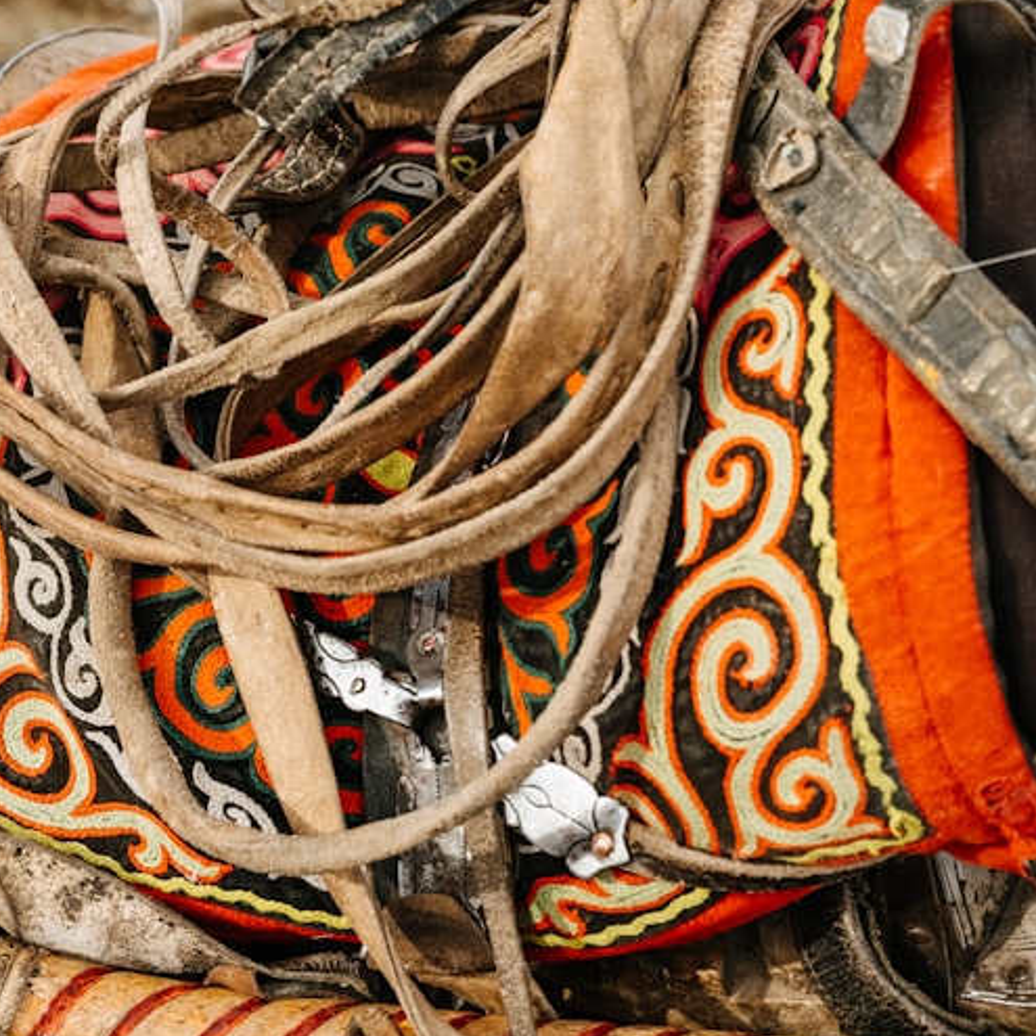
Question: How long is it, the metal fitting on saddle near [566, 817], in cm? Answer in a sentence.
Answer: Tip to tip, the metal fitting on saddle near [566, 817] measures about 5.2 centimetres.

